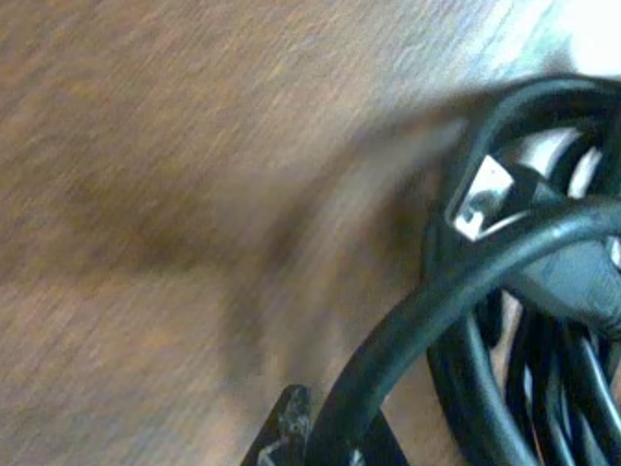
Please report the distance between the lens and the surface at [577, 180]. In millimeters, please.
Answer: 132 millimeters from the camera.
Please report the distance between the lens and the surface at [69, 24]. In millimeters, please.
Answer: 109 millimeters from the camera.
Please report the distance between the lens and the surface at [115, 128]. In millimeters, please.
Answer: 113 millimeters from the camera.
